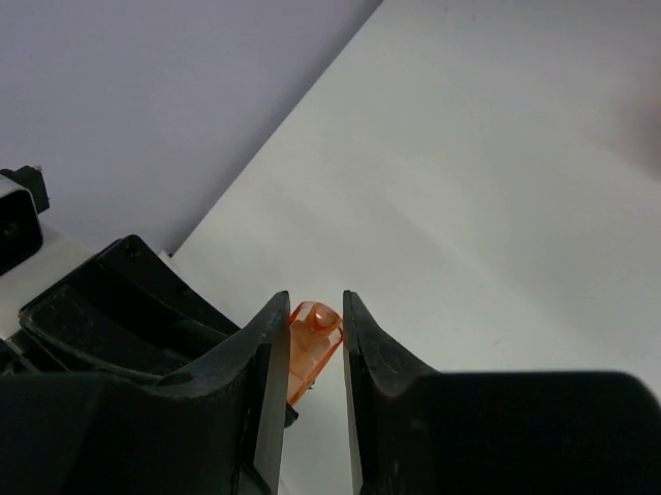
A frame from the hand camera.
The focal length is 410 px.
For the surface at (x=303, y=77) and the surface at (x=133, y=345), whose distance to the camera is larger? The surface at (x=303, y=77)
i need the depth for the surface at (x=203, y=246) Approximately 64.6 cm
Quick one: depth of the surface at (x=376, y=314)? Approximately 43.8 cm
